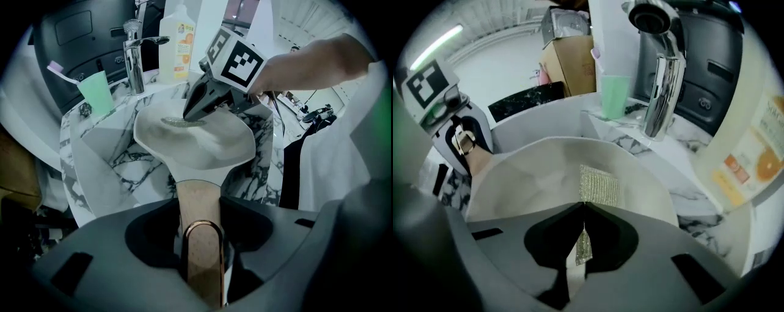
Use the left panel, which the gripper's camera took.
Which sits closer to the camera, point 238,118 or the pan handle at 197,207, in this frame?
the pan handle at 197,207
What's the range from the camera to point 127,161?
approx. 24.9 cm
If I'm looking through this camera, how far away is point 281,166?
approx. 11.5 cm
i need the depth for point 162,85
approx. 26.7 cm
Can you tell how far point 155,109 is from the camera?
approx. 25.9 cm
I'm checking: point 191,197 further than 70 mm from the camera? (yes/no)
yes
